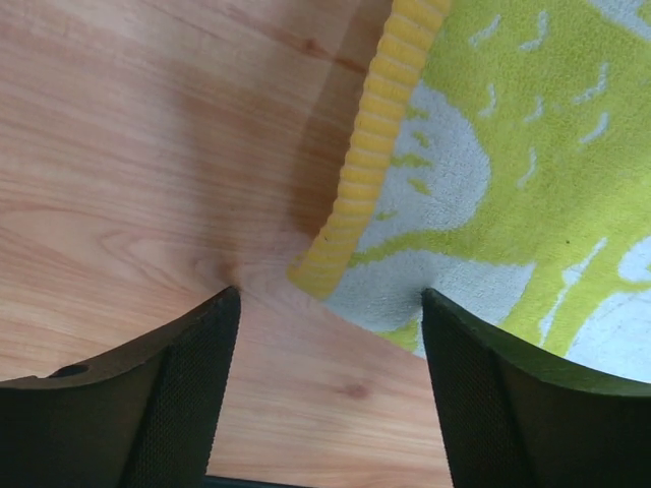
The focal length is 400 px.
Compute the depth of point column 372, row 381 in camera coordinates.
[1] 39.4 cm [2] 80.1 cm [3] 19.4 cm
3
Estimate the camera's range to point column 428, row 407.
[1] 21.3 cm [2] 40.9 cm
1
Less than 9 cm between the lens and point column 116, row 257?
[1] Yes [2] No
2
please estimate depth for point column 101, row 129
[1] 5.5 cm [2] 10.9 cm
2
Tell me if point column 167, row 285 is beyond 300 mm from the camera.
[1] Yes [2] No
2
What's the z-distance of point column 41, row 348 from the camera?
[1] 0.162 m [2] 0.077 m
1
